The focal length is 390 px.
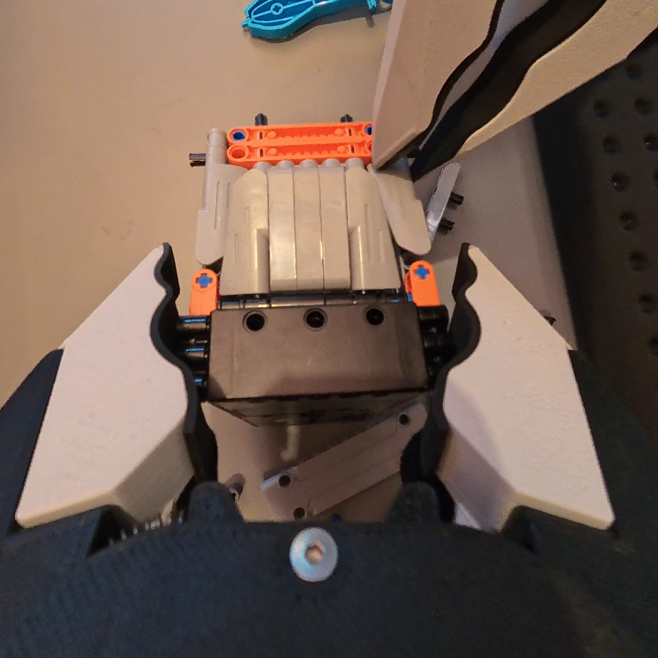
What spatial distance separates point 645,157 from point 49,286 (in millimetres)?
323

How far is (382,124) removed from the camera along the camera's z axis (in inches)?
4.39

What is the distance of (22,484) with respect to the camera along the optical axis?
0.205 feet

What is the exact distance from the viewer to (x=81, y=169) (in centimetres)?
20.3

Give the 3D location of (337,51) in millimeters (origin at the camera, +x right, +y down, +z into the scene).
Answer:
(4, -168, 216)

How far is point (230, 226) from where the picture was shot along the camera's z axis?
114 millimetres

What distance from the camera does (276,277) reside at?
0.112 metres

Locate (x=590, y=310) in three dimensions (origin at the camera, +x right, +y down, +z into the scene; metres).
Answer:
(0.135, -0.012, 0.209)

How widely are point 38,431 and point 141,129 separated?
0.648ft

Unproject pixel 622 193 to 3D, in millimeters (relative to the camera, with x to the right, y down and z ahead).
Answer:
(153, -73, 203)

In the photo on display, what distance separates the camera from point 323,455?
200 mm

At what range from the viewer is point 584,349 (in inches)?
8.40

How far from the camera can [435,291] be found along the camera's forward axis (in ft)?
0.384

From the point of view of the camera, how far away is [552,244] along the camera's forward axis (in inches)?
8.67

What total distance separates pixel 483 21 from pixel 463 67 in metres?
0.011
